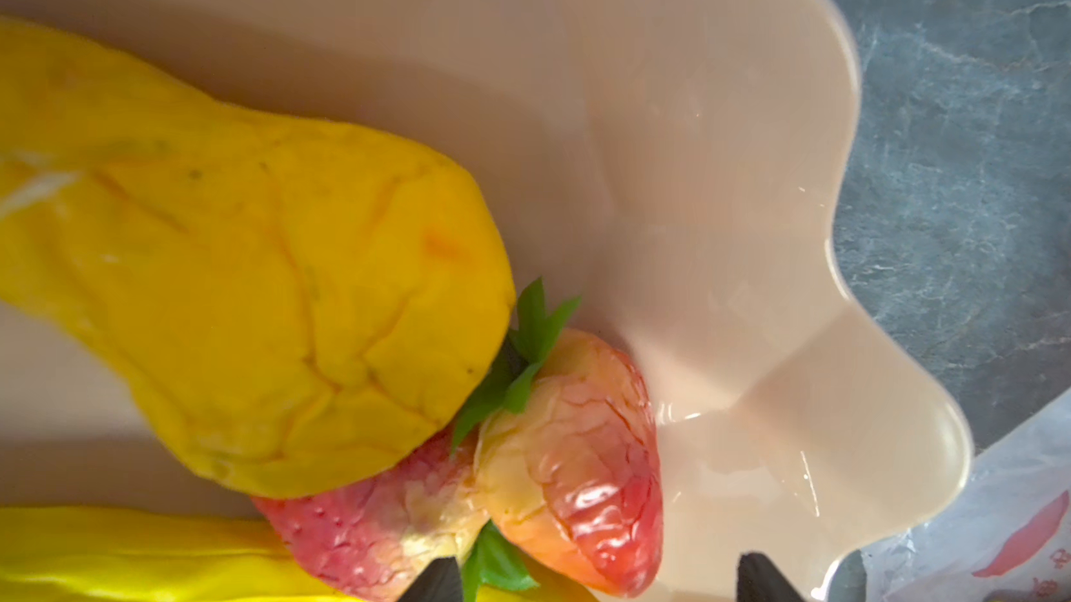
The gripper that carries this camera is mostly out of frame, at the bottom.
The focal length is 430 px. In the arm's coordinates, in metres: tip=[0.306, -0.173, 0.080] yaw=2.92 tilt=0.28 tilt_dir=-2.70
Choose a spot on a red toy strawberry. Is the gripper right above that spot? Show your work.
Red toy strawberry: at (580, 465)
Where the gripper would land: (583, 572)
Gap right in the picture ~ 0.001 m
Gap up in the picture ~ 0.024 m
Picture right, in the arm's axes = (cos(yaw), sin(yaw)) = (cos(2.92), sin(2.92)) = (-0.976, 0.220)
Picture up, in the arm's axes = (-sin(yaw), cos(yaw)) = (-0.220, -0.976)
Move = gap right * picture right + gap up * picture up = 0.001 * (-0.976, 0.220) + 0.024 * (-0.220, -0.976) = (-0.006, -0.023) m
New position = tip + move = (0.306, -0.173) + (-0.006, -0.023) = (0.300, -0.196) m
Length of the move = sqrt((-0.006)**2 + (-0.023)**2) = 0.024 m
Lined up (within 0.02 m)? 0.024 >= 0.02, so no
